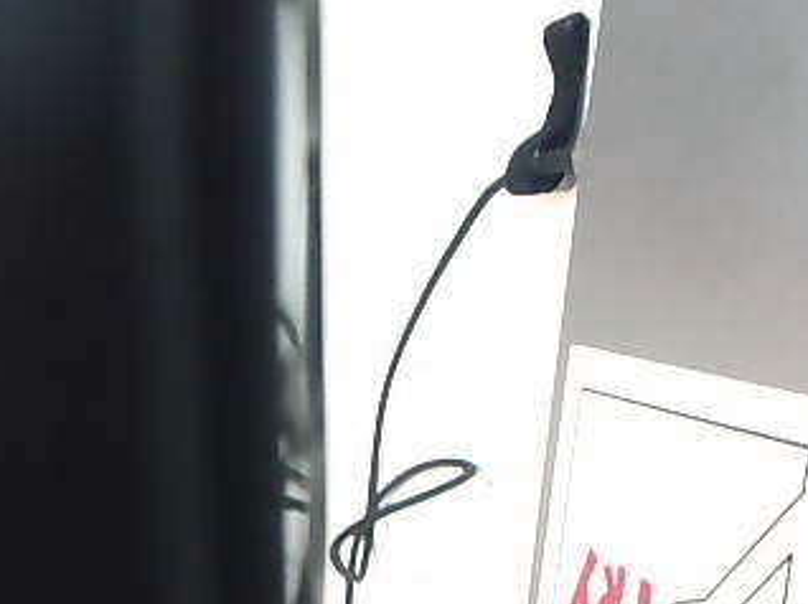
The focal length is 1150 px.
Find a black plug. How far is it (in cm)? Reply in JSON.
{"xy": [539, 168], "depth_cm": 30.8}
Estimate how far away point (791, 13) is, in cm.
19.6
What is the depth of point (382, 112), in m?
0.47
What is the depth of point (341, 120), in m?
0.52
